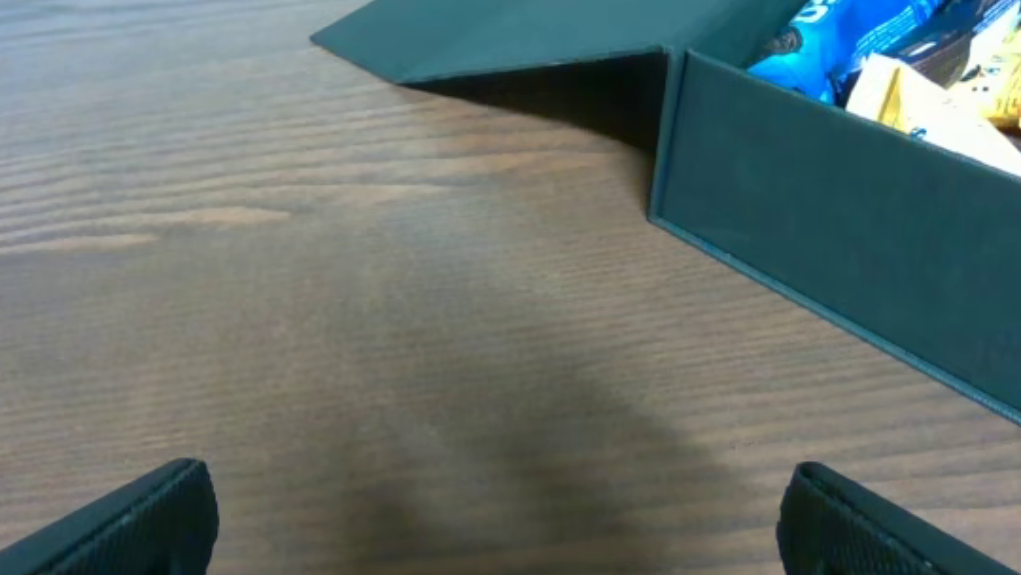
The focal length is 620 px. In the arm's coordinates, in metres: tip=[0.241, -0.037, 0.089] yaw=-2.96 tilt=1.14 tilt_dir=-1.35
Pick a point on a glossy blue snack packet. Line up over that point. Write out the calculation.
Glossy blue snack packet: at (876, 4)
Where the gripper would land: below the picture
Error right in the picture ≈ 0.163 m
Error up in the picture ≈ 0.228 m
Picture right, in the arm's axes = (cos(yaw), sin(yaw)) = (cos(-2.96), sin(-2.96)) = (-0.984, -0.181)
Picture up, in the arm's axes = (-sin(yaw), cos(yaw)) = (0.181, -0.984)
Move = error right × picture right + error up × picture up = 0.163 × (-0.984, -0.181) + 0.228 × (0.181, -0.984) = (-0.119, -0.254) m
New position = tip + move = (0.241, -0.037) + (-0.119, -0.254) = (0.122, -0.291) m
Distance to move = √((-0.119)² + (-0.254)²) = 0.280 m
Lined up before moving (within 0.02 m)? 0.280 ≥ 0.02, so no
